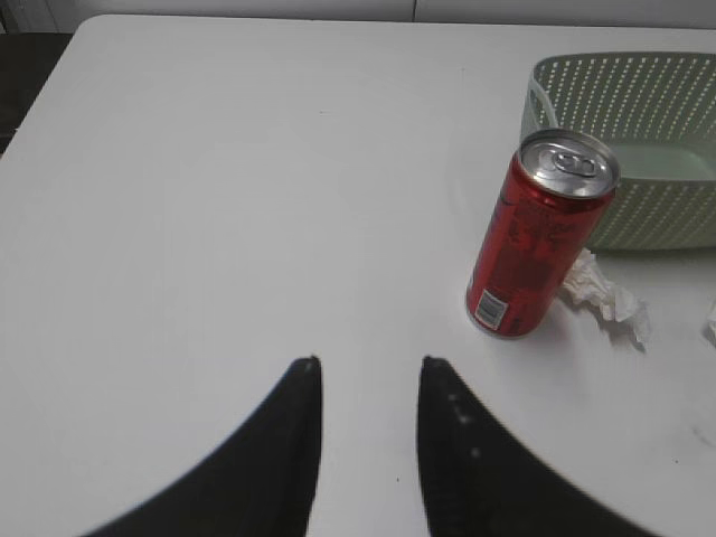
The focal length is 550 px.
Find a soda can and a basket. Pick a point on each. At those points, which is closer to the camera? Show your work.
Soda can: pixel (538, 247), depth ≈ 30.1 cm
Basket: pixel (627, 145), depth ≈ 49.2 cm
Comparison: 30.1 < 49.2
Answer: soda can
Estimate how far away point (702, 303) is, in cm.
39.0
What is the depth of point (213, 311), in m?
0.382
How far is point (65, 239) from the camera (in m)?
0.424
